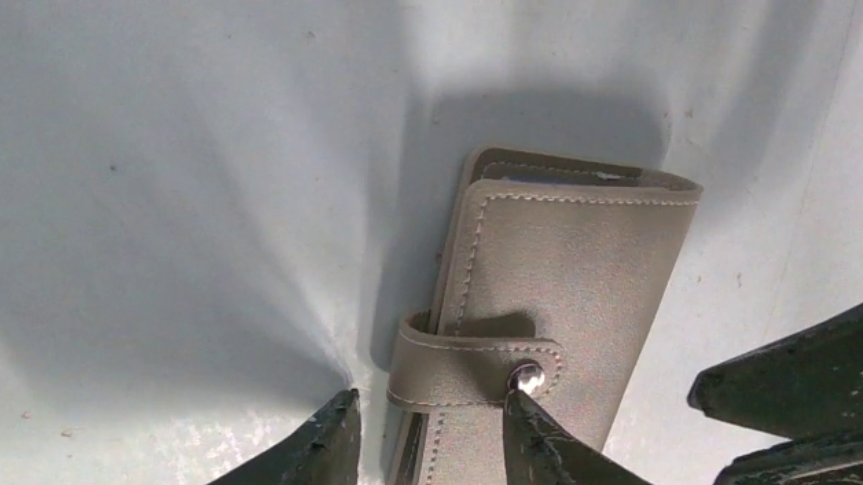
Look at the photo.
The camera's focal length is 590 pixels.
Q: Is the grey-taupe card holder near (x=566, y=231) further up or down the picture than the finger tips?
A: In the picture, the grey-taupe card holder near (x=566, y=231) appears further up.
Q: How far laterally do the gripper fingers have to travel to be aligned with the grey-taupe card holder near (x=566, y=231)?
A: About 3.3 centimetres to the right.
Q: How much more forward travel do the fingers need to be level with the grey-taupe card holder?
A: The grey-taupe card holder is 2.7 centimetres ahead.
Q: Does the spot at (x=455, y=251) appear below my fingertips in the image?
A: No.
